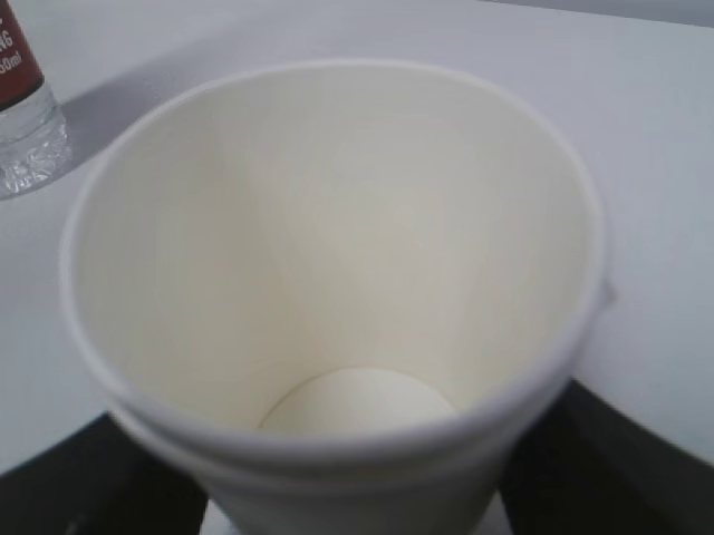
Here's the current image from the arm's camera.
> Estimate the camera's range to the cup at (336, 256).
around 13.0 cm
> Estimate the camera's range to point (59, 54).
around 36.9 cm
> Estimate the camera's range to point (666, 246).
around 18.7 cm
